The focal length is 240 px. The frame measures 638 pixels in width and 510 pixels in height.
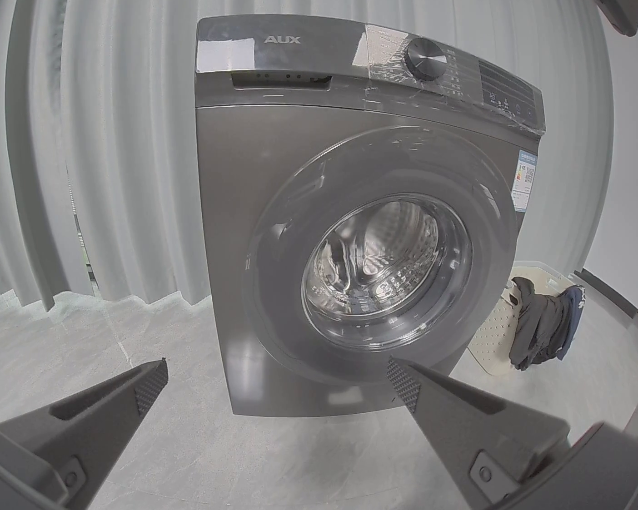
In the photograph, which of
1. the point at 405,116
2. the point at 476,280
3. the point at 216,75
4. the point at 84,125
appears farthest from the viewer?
the point at 84,125

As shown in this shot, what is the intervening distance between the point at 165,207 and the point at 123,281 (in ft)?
1.48

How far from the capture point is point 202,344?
0.76 meters

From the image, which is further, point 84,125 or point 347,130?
point 84,125

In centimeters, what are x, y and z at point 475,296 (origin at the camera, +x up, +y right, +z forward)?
(-7.9, 29.7, 41.6)

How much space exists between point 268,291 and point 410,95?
1.090 ft

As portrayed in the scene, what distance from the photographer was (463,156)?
0.935 feet

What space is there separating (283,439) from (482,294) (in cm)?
57.0

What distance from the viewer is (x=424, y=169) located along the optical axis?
0.29 m

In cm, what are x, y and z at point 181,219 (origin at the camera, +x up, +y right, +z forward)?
(13.2, -51.0, 78.2)

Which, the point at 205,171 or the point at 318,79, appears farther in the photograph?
the point at 205,171

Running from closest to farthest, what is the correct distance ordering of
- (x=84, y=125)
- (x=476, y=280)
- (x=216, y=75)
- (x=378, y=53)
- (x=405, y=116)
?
(x=216, y=75) → (x=378, y=53) → (x=405, y=116) → (x=476, y=280) → (x=84, y=125)

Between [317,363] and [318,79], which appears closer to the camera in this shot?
[318,79]

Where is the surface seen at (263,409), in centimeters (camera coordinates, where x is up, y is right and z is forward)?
(-40.2, -12.7, 53.8)

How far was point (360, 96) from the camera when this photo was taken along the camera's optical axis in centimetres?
26.2

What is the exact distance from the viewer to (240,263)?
1.131 ft

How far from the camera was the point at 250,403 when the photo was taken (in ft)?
1.71

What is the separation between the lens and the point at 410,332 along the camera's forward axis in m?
0.47

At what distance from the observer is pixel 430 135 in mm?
267

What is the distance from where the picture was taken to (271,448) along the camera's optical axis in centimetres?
49.7

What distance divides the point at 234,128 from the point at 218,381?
705mm

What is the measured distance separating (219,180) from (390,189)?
22.8 centimetres

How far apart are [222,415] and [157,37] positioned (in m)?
1.23
